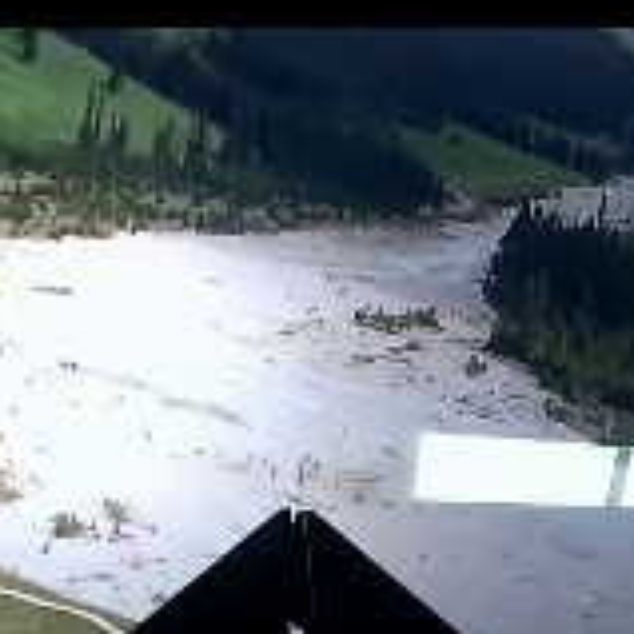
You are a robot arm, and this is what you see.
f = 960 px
Range to the spot at [41, 137]? Measure in cm. Round it. Answer: 39
Tell me how far into the scene the spot at [213, 432] sits, measured from the camera. Measure in cm. Round it. Answer: 43
How far is the spot at [41, 137] from the spot at [420, 165]? Measure in cm. Round it. Answer: 18
Depth estimate for the spot at [624, 344], please. Measure in cm. Round it. Answer: 51
I need to know: is the spot at [460, 153] over 70 cm from the camera? Answer: no
How far does the camera sit from the spot at [113, 265]? Measure in cm. Round it. Answer: 41
